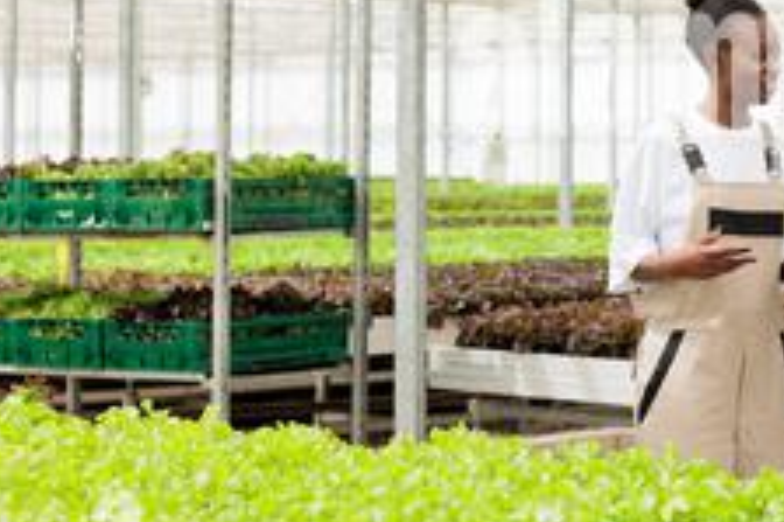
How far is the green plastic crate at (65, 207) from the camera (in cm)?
810.9
